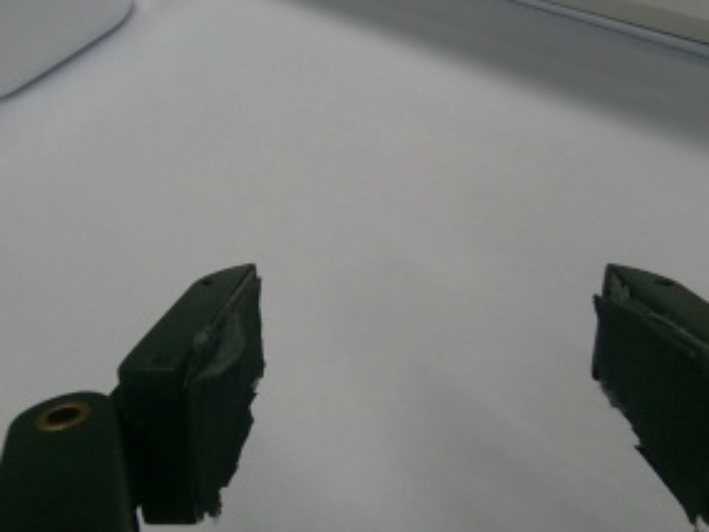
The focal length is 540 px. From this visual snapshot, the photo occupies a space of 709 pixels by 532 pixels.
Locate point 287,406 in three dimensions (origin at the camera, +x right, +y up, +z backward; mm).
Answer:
(-22, -47, -182)

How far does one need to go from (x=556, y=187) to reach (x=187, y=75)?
20.5 centimetres

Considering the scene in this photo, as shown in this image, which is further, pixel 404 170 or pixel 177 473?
pixel 404 170

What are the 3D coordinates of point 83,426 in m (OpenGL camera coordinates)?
(-0.032, -0.019, -0.066)

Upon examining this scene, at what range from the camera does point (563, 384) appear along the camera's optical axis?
16.0 cm

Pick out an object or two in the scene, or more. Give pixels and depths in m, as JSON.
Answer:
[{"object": "container", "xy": [6, 21], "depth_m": 0.301}]

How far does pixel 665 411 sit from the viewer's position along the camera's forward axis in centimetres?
7.7

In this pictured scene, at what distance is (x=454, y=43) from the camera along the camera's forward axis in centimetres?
25.0

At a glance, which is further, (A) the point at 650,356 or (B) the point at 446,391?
(B) the point at 446,391

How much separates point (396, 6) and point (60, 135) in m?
0.191

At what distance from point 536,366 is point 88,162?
0.237m

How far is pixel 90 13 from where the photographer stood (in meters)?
0.323

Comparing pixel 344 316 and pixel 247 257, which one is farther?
pixel 247 257

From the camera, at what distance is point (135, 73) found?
1.015 feet

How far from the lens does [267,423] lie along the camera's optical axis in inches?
7.12

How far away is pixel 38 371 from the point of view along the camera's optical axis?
0.719 feet

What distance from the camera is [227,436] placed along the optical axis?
8.0 cm

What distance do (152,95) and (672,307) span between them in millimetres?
282
